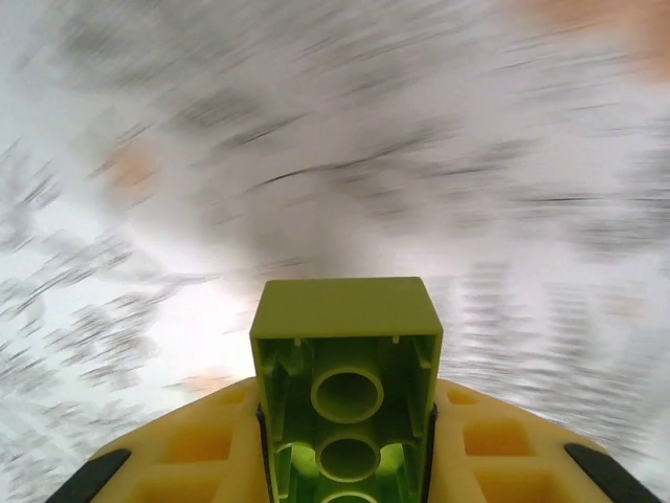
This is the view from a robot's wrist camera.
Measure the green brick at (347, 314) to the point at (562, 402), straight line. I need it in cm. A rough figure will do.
13

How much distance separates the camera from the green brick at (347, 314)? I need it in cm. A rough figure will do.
7

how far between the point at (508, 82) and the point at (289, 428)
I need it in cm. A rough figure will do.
11

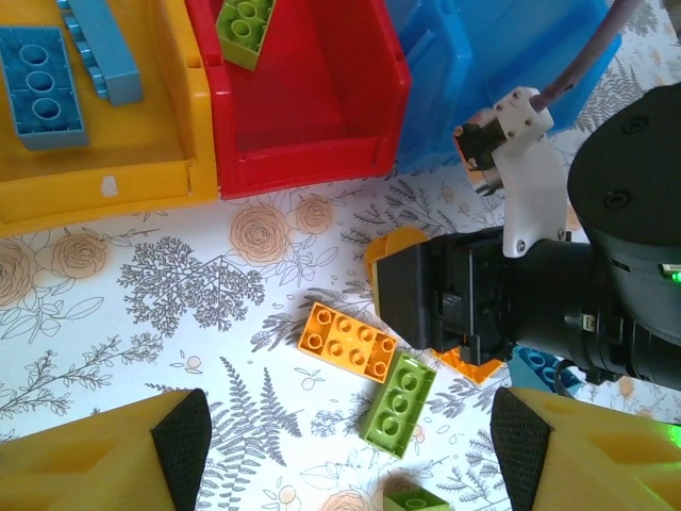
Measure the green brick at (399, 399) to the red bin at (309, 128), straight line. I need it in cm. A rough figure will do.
20

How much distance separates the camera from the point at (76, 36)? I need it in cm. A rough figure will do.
23

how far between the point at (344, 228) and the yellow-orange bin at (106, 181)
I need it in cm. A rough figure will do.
15

